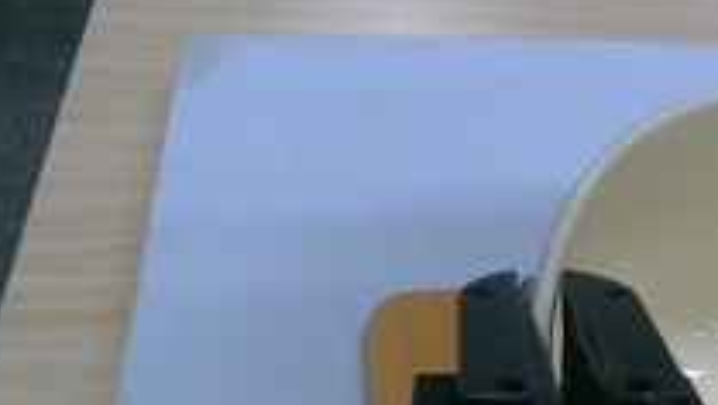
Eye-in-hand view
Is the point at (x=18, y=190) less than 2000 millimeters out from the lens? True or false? true
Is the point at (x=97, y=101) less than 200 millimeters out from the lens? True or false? false
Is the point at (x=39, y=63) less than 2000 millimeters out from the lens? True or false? true
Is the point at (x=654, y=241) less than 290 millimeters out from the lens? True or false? true
